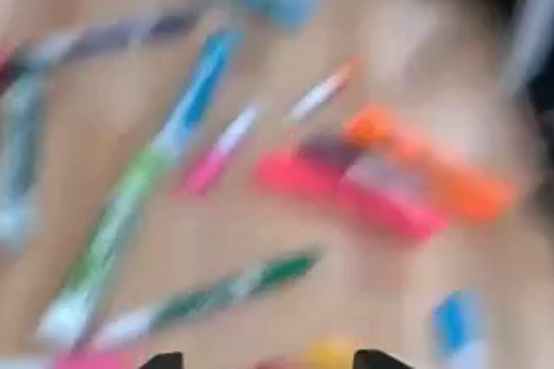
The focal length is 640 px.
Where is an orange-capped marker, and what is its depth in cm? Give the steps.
Location: (472, 191)
Opposite edges: (353, 120), (501, 212)
Size in the image = sqrt((501 - 353)**2 + (212 - 120)**2) = 174 px
Actual size ~ 12.5 cm
Distance = focal length * actual size / size in the image = 640 * 12.5 / 174 = 46.0 cm
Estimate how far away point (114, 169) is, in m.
0.343
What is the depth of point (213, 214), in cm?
35.2
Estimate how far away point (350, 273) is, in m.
0.369
